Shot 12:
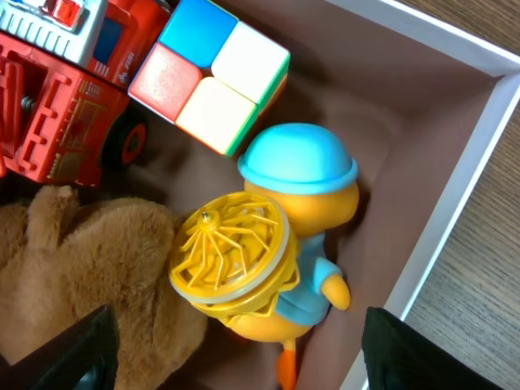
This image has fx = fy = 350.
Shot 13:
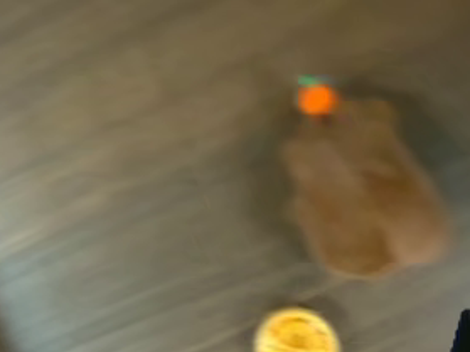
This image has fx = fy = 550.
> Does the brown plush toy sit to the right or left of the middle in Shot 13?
right
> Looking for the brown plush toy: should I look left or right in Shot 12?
left
